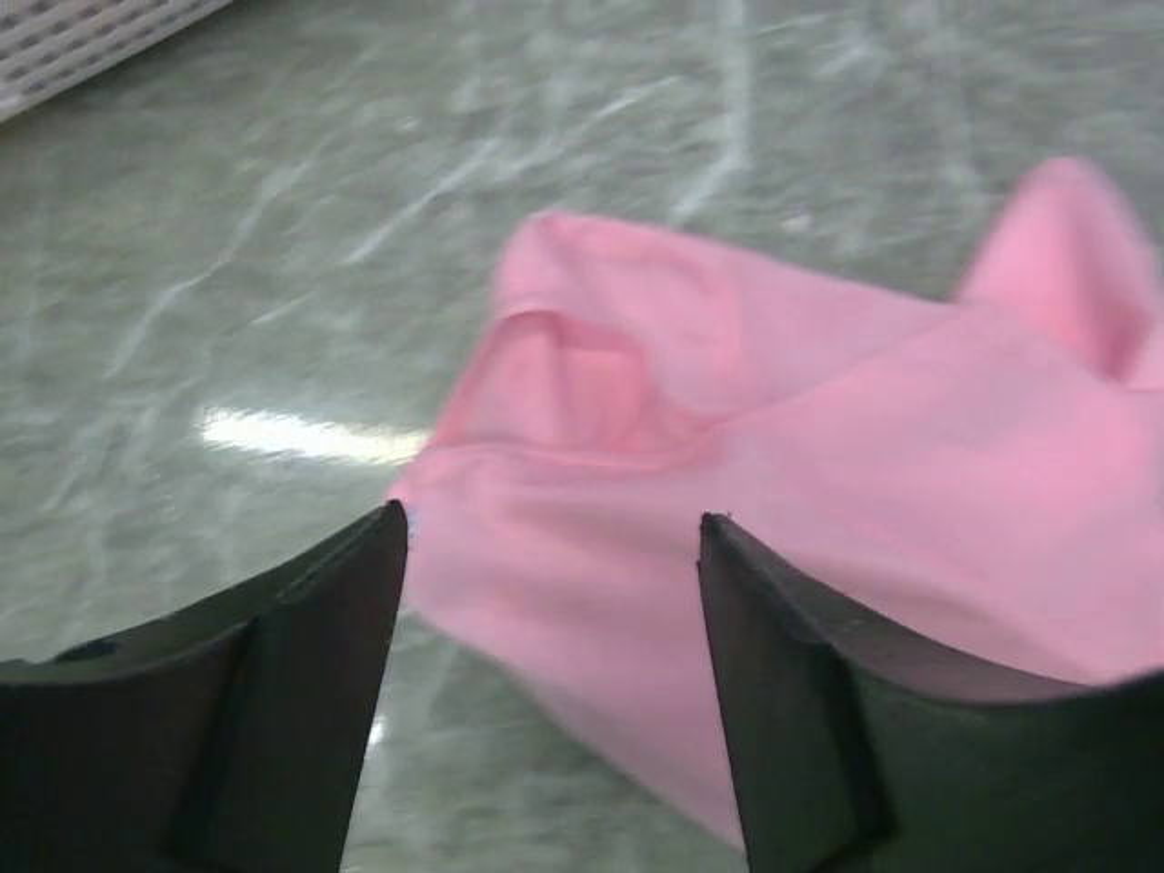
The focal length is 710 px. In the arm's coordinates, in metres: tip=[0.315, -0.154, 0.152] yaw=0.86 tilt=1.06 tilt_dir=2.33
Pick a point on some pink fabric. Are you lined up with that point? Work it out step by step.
Pink fabric: at (952, 459)
Where the gripper would land if it went straight down: (516, 540)
Gap right in the image ≈ 0.173 m
Gap up in the image ≈ 0.035 m
Image right, in the arm's axes = (cos(yaw), sin(yaw)) = (cos(0.86), sin(0.86)) = (0.652, 0.758)
Image up, in the arm's axes = (-sin(yaw), cos(yaw)) = (-0.758, 0.652)
Move = gap right × image right + gap up × image up = 0.173 × (0.652, 0.758) + 0.035 × (-0.758, 0.652) = (0.086, 0.154) m
Target = tip + move = (0.315, -0.154) + (0.086, 0.154) = (0.401, 0.000) m
Distance to move = √(0.086² + 0.154²) = 0.176 m
Lined up (within 0.02 m)? 0.176 ≥ 0.02, so no
